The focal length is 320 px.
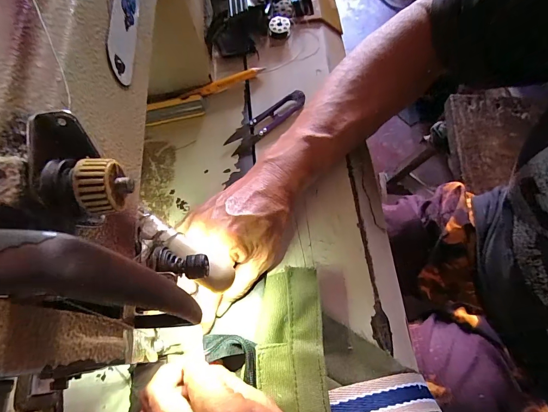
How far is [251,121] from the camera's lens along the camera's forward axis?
344 mm

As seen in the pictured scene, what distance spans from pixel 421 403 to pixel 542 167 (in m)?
0.224

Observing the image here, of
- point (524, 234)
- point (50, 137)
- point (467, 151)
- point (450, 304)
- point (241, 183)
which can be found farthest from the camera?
point (467, 151)

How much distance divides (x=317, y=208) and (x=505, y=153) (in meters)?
0.562

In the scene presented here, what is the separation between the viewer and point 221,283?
0.562 feet

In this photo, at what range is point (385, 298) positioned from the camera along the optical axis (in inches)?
11.81

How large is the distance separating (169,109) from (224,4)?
0.184m

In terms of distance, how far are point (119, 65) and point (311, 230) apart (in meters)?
0.205

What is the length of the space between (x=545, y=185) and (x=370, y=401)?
23.8cm

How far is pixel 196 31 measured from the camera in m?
0.332

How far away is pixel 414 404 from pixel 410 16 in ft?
1.099

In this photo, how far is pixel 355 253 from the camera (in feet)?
0.943

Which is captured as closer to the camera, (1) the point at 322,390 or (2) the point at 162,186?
(1) the point at 322,390

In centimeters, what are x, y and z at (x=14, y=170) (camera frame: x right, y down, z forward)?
(-6.3, -0.9, 7.8)

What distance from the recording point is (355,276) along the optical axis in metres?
0.280

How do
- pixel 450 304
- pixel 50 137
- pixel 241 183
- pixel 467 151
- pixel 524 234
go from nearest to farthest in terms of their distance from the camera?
pixel 50 137 < pixel 241 183 < pixel 524 234 < pixel 450 304 < pixel 467 151

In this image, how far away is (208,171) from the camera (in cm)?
32.7

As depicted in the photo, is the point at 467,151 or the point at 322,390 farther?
the point at 467,151

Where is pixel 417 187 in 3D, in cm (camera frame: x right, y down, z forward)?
(43.7, -5.5, 97.6)

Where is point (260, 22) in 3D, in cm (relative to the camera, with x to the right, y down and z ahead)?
(-1.7, -21.8, 39.6)

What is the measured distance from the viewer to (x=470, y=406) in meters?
0.329

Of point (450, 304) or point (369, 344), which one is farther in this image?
point (450, 304)

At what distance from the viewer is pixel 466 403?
32.9 cm
